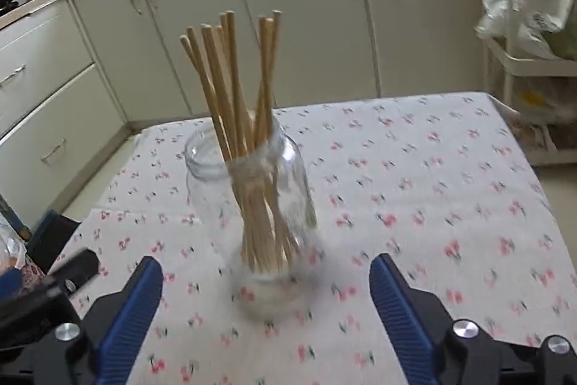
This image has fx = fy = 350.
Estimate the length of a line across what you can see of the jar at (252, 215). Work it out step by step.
Physical size ~ 7.5 cm
Edge pixels: (206, 226), (312, 202)
Size in the image = sqrt((312 - 206)**2 + (226 - 202)**2) = 109 px
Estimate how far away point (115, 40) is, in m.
1.235
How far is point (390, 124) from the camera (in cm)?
38.7
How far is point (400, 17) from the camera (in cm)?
86.8
